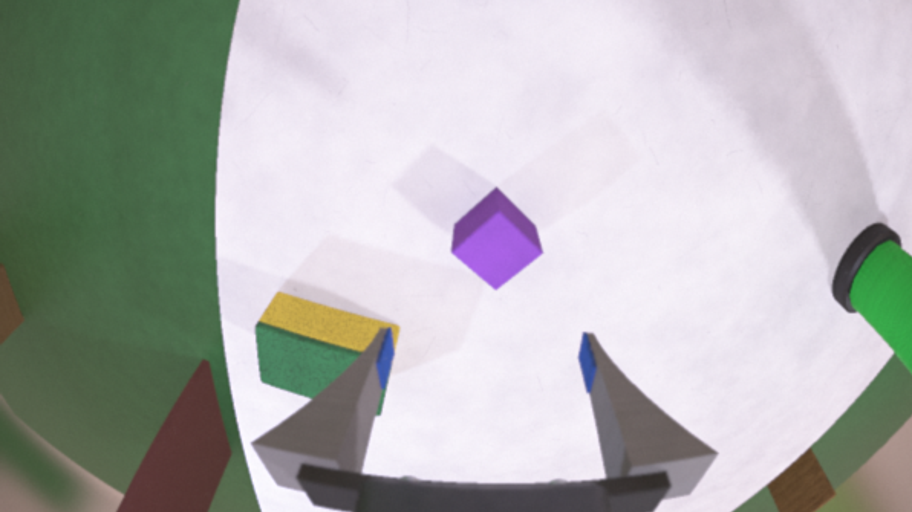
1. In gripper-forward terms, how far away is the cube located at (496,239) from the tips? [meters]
0.068 meters
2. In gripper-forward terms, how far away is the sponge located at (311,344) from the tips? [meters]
0.062 meters
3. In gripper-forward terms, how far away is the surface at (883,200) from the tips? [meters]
0.113 meters
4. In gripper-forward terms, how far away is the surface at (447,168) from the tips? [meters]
0.100 meters
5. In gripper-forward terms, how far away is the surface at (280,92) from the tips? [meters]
0.095 meters
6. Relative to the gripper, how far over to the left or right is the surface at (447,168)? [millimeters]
23 millimeters to the left
